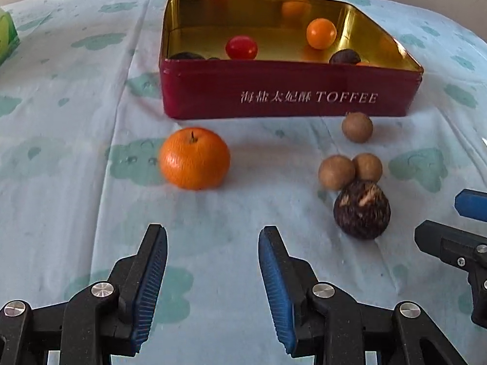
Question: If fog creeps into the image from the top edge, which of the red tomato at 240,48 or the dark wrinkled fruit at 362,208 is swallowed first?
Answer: The red tomato.

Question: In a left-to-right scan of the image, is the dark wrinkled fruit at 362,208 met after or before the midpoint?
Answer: After.

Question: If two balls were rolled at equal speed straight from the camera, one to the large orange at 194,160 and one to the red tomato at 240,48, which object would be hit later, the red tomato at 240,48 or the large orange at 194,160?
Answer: The red tomato.

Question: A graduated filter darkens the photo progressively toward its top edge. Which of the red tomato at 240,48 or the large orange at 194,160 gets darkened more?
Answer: The red tomato.

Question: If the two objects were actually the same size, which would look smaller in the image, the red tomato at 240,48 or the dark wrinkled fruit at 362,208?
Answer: The red tomato.

